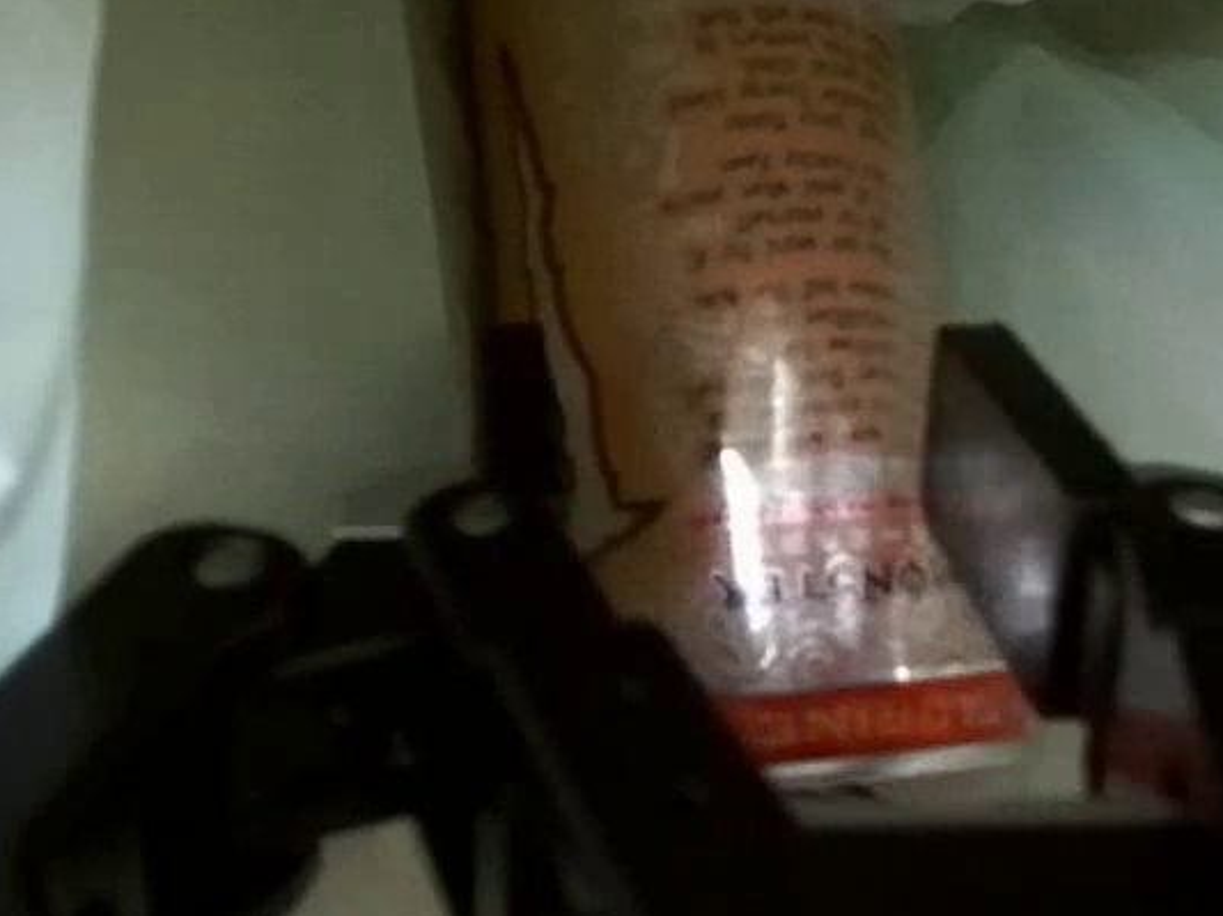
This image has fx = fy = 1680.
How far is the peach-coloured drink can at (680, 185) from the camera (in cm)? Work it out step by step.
Real span ≈ 4.1 cm
Endpoints: (482, 221), (914, 143)
Apparent span = √((914 − 482)² + (221 − 143)²) = 439 px
Distance = focal length × real span ÷ apparent span = 1680 × 4.1 ÷ 439 = 15.7 cm
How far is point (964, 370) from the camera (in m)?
0.155
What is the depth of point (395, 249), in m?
0.139
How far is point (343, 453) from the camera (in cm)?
13.3
